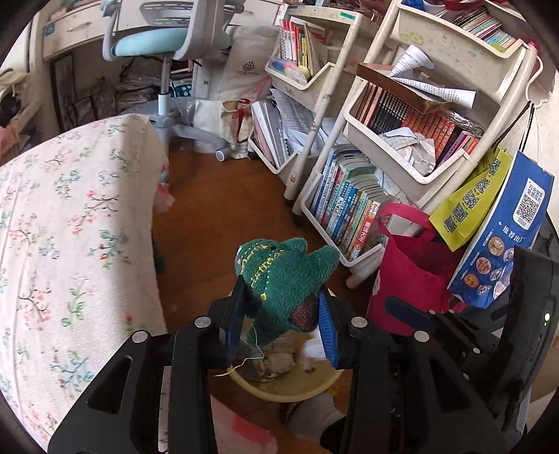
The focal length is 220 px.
Identify whichever of point (202, 71) and point (248, 367) lies farther from the camera. Point (202, 71), by depth.
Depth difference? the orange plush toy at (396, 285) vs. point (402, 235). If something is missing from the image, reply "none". none
What's the distance to point (280, 288) from the camera position? Roughly 9.9 cm from the viewpoint.
